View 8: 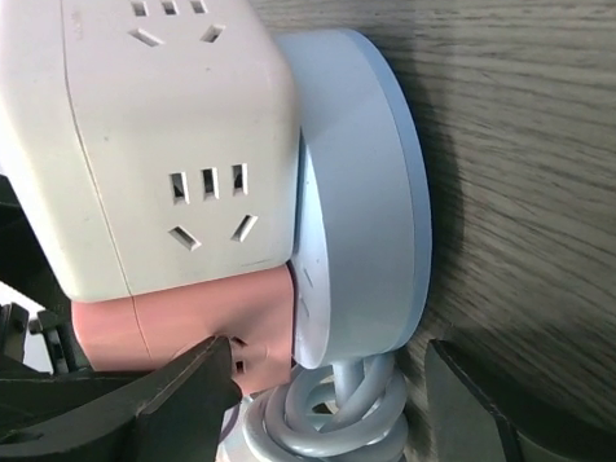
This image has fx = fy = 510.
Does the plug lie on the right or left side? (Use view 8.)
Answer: left
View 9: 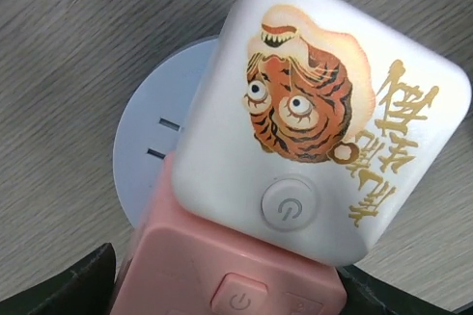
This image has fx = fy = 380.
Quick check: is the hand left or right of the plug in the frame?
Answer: left
